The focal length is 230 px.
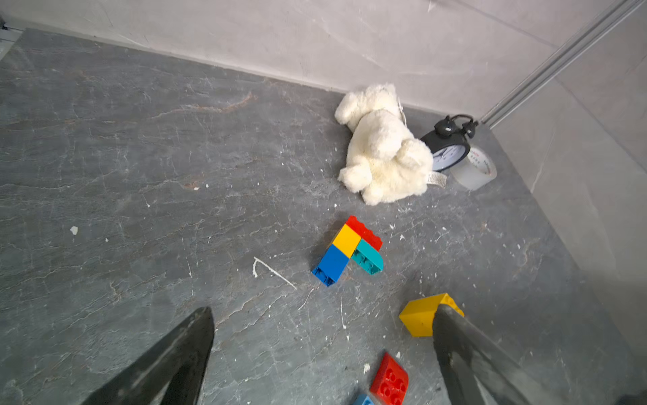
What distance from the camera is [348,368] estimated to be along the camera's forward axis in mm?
282

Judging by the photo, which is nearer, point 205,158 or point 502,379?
point 502,379

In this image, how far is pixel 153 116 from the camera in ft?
1.173

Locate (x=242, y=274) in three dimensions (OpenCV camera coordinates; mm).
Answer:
(-105, 98, 293)

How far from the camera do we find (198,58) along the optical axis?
456 millimetres

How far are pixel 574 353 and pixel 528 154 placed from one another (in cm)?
50.0

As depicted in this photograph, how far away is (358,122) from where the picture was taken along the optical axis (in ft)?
1.473

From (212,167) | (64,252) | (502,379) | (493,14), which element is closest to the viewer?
(502,379)

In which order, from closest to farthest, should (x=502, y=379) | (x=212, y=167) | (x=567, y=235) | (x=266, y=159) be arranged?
(x=502, y=379) < (x=212, y=167) < (x=266, y=159) < (x=567, y=235)

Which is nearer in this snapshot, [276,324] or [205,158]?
[276,324]

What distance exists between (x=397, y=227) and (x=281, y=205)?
0.699 feet

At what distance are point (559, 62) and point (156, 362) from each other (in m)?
0.951

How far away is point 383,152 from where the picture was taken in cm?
33.0

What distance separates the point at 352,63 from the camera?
537mm

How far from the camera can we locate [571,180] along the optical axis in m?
0.602

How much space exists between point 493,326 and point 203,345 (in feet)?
1.550

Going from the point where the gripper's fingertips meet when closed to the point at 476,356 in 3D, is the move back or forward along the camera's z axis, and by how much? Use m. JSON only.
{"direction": "back", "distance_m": 0.024}

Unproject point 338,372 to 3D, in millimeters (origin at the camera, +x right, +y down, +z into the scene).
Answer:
(19, 205, 276)

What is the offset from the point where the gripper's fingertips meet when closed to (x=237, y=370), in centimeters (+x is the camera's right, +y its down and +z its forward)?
(-9.3, 13.0, 15.2)

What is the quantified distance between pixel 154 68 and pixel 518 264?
2.625ft

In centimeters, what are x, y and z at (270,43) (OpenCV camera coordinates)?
(-11.0, -29.4, 47.3)

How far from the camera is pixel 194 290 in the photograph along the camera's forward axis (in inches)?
10.58

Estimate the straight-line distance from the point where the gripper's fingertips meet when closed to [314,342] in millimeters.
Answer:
226

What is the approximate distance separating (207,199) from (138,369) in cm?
28.7

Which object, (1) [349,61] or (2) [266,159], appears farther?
(1) [349,61]

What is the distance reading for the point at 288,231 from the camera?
34.1 cm

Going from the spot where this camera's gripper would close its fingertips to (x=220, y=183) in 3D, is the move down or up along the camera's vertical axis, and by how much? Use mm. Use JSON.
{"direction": "up", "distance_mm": 64}
